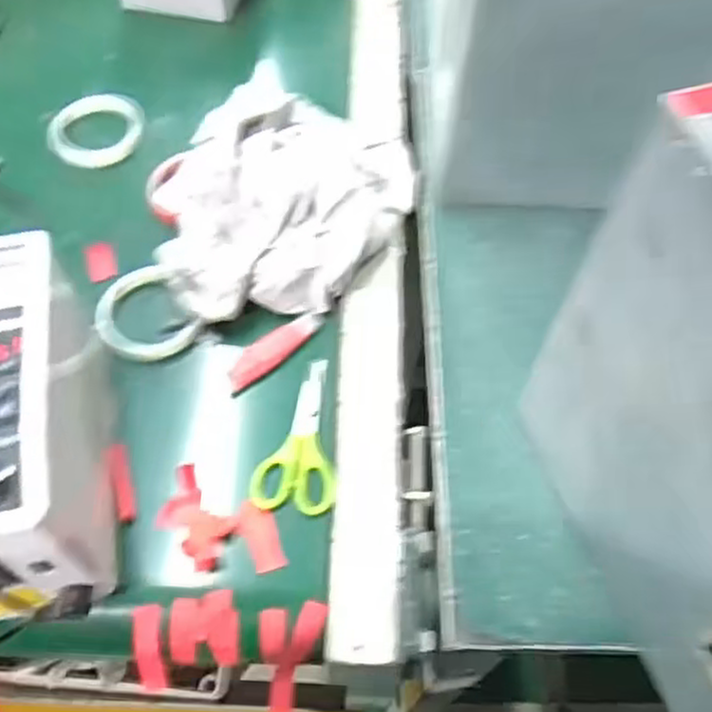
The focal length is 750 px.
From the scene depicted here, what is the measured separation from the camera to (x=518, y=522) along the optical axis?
1.838ft

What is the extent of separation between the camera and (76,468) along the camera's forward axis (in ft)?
1.570

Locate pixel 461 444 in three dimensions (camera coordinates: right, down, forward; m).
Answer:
(0.084, 0.070, 0.596)

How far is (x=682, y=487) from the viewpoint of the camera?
0.405 m

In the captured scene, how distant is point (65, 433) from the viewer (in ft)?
1.519

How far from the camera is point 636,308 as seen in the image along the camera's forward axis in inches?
15.79

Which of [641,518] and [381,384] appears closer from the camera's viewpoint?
[641,518]

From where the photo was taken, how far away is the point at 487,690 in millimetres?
1156

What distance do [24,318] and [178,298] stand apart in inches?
6.64

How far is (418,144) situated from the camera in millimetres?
765

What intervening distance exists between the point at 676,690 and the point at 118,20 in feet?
2.788

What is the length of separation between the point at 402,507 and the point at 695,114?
1.086ft

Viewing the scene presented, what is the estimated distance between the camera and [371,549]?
0.535m

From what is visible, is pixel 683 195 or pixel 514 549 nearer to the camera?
pixel 683 195

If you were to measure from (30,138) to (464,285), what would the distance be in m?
0.471

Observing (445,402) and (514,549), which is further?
(445,402)

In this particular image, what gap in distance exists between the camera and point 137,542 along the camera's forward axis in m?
0.534

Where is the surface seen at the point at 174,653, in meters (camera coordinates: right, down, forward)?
(-0.125, 0.205, 0.519)

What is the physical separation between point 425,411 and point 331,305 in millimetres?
121

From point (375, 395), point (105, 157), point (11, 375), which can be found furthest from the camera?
point (105, 157)

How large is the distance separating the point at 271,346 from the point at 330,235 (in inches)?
4.18

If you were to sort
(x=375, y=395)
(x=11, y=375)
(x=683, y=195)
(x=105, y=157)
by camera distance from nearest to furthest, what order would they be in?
(x=683, y=195) → (x=11, y=375) → (x=375, y=395) → (x=105, y=157)

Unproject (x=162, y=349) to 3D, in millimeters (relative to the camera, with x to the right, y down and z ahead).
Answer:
(-159, -5, 618)
